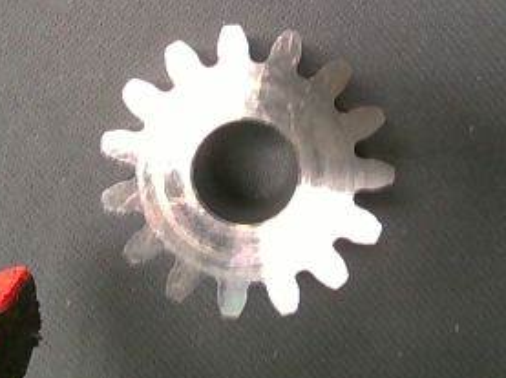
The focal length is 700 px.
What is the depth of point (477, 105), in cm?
12.4
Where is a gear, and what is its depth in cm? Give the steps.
Location: (238, 90)
Edge pixels: (136, 171), (393, 171)
Size in pixels = 393 − 136 = 257 px
Physical size ≈ 4.0 cm
Depth = focal length × physical size ÷ size in pixels = 700 × 4.0 ÷ 257 = 10.9 cm
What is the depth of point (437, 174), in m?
0.12
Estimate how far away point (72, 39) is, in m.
0.12
